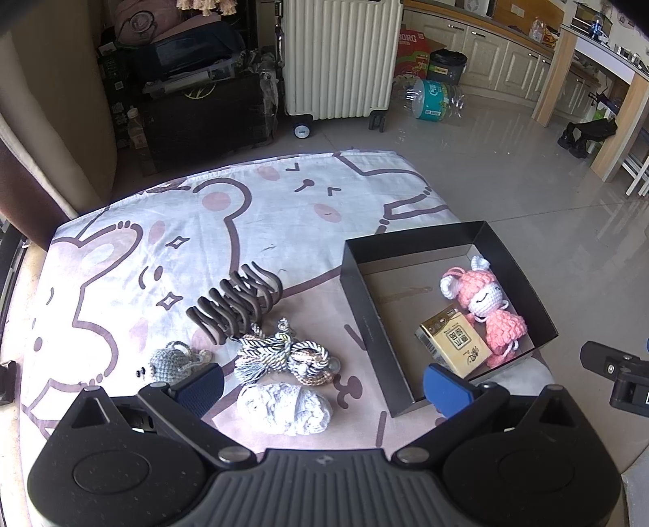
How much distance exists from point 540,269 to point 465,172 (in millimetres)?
392

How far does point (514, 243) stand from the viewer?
0.671 meters

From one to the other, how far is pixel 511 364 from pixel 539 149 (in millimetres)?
1367

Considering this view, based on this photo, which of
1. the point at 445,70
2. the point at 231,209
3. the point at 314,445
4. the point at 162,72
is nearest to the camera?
the point at 314,445

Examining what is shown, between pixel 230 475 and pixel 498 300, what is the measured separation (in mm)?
339

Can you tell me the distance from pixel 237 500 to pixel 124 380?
32.4 cm

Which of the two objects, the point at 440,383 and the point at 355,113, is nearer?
the point at 440,383

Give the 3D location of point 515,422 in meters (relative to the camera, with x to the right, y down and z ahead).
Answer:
(0.060, 0.039, 0.075)

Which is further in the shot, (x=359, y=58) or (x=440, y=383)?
(x=359, y=58)

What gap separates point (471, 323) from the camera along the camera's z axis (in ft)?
1.055

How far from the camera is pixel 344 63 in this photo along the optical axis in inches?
27.47

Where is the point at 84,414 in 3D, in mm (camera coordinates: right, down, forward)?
(-71, 35, 64)

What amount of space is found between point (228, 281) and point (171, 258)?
0.130 m

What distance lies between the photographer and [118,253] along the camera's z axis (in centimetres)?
38.4

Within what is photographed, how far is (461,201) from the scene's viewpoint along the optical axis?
0.741 metres

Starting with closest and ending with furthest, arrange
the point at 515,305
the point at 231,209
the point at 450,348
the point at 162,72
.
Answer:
the point at 450,348
the point at 515,305
the point at 231,209
the point at 162,72

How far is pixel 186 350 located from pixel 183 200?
0.272 metres

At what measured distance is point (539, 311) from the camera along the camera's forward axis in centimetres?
28.2

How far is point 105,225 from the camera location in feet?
1.351

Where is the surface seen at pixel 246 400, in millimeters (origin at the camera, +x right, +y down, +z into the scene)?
(-67, 91, 250)

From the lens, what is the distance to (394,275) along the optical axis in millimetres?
368

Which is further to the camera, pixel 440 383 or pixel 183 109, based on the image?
pixel 183 109

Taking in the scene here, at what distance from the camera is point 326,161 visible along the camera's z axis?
19.47 inches
